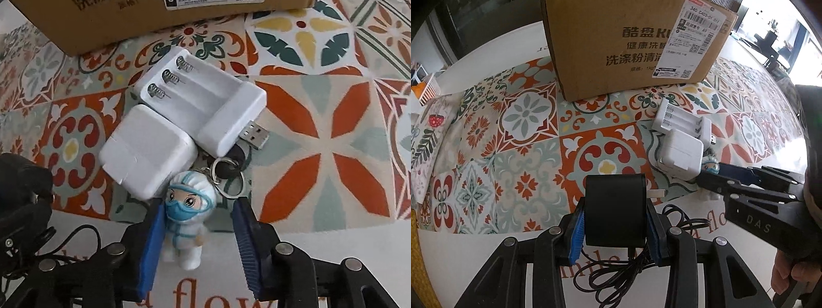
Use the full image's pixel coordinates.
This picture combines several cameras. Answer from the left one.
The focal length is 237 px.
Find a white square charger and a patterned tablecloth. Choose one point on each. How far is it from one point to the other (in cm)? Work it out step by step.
White square charger: pixel (148, 152), depth ≈ 12.3 cm
Patterned tablecloth: pixel (368, 110), depth ≈ 12.5 cm
Gap across the image ≈ 14.1 cm
Depth gap = 12.5 - 12.3 = 0.2 cm
Total distance = √(gap across the image² + depth gap²) = √(14.1² + 0.2²) = 14.1 cm
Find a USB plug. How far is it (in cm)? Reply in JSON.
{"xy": [255, 135], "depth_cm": 13.3}
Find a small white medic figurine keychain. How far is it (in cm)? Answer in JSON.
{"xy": [188, 217], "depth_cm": 10.8}
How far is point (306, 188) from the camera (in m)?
0.123
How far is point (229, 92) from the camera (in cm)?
14.0
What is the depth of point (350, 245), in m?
0.106
